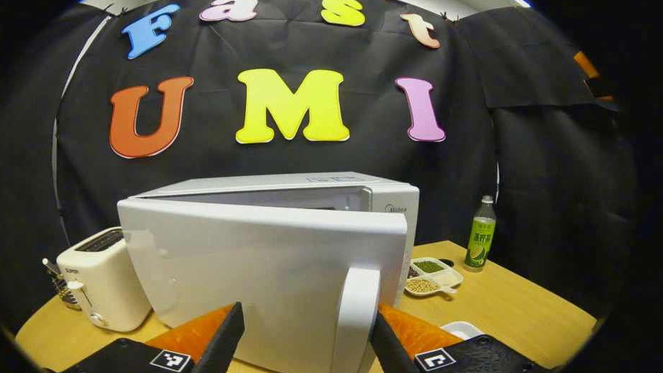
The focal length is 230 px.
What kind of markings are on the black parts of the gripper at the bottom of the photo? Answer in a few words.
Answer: Black and white square tags
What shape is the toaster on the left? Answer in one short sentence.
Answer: The toaster is boxy with rounded edges.
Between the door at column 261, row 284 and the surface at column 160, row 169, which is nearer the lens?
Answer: door at column 261, row 284
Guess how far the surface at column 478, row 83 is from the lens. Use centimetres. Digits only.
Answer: 76.1
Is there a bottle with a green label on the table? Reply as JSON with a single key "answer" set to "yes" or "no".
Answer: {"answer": "yes"}
